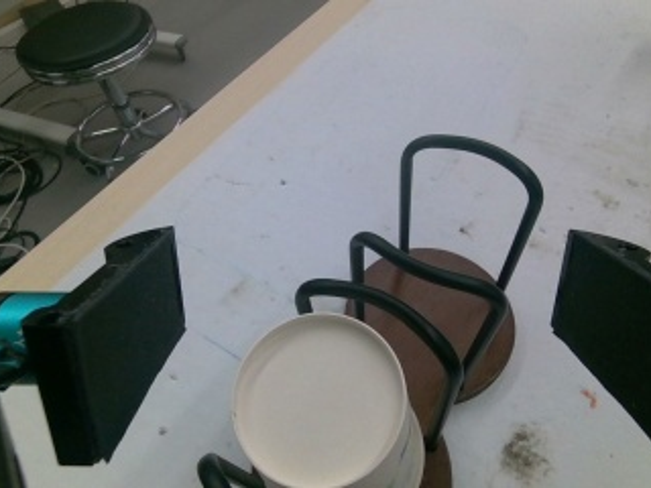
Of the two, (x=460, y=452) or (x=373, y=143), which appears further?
(x=373, y=143)

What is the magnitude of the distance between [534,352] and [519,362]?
12mm

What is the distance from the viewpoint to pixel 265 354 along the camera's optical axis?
0.481 feet

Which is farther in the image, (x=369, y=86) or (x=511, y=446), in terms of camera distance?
(x=369, y=86)

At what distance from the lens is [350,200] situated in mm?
363

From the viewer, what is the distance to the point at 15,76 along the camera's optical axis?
5.687 feet

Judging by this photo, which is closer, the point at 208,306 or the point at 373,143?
the point at 208,306

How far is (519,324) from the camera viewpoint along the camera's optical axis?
286 mm

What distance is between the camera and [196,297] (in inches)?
12.63

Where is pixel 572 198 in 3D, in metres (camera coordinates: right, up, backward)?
(0.193, 0.036, -0.343)

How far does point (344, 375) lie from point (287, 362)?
0.019m

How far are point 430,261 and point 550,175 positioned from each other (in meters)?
0.140

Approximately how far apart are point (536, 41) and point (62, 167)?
137.7 cm

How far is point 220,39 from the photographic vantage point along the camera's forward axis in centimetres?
171.9

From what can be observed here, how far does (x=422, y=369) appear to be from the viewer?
26.4 cm

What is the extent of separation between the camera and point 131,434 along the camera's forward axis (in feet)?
0.877

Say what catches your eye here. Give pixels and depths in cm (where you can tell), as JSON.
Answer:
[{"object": "white table cover", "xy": [550, 92], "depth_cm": 42.0}, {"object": "black stool", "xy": [88, 41], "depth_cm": 98.5}, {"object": "dark wire rack", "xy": [426, 295]}, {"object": "white paper cup", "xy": [324, 407], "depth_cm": 13.4}]

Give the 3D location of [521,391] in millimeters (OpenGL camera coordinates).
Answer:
(117, -88, -262)
